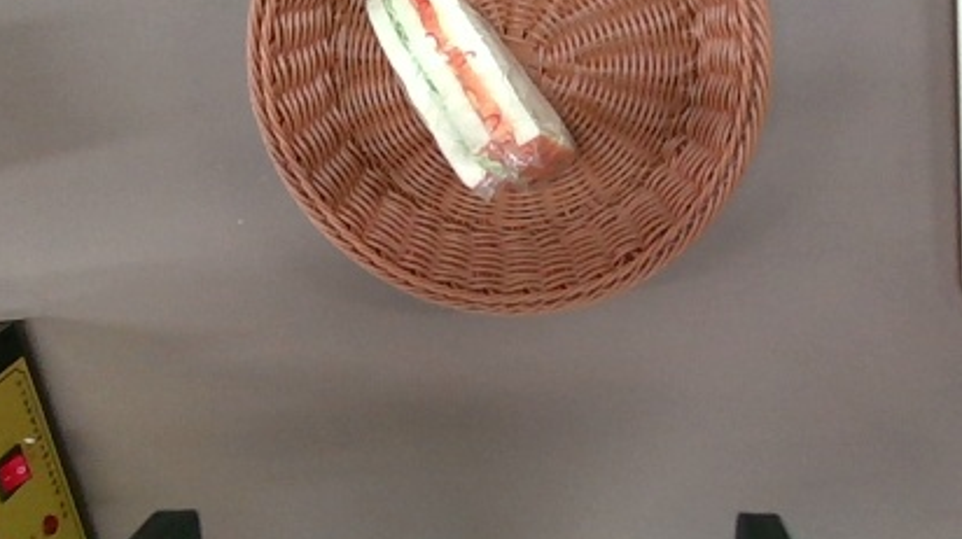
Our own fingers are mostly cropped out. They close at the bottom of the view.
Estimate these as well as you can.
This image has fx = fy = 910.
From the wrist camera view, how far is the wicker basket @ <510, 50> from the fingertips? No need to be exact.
14 inches

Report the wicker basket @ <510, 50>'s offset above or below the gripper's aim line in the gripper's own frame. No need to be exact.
up: 4 inches

